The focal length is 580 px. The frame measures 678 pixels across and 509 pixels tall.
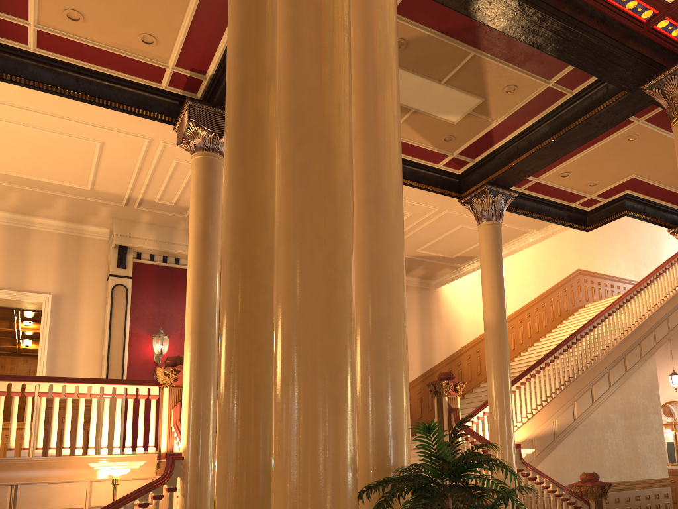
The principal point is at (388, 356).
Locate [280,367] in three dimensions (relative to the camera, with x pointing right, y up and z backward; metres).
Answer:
(-0.42, -0.04, -2.33)

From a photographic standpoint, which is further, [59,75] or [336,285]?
[59,75]

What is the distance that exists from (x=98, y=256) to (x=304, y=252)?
31.6ft

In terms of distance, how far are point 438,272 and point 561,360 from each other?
416 centimetres

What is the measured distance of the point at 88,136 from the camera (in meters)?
7.69

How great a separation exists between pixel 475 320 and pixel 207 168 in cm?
975

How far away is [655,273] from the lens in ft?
42.6

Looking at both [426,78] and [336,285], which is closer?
[336,285]

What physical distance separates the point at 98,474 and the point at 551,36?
21.7ft

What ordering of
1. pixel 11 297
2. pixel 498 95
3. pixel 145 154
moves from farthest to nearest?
pixel 11 297 > pixel 145 154 > pixel 498 95

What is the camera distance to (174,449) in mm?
6872

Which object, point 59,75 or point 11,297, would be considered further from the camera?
point 11,297

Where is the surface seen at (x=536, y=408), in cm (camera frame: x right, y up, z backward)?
(280, -94, -1054)

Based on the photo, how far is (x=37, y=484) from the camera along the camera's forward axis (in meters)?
6.26

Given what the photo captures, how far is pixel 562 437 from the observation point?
10639 mm

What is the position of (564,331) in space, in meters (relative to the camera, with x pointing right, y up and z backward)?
(4.93, 0.70, -15.78)

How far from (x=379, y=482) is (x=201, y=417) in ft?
11.8

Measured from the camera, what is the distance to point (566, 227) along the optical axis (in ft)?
36.1

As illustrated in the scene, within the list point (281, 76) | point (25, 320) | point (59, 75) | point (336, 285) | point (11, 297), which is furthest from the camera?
point (25, 320)

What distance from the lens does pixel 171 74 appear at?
6.35m

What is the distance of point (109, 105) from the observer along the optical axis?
6.43 metres

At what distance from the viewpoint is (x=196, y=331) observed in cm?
609

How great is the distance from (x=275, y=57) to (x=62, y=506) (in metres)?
5.34
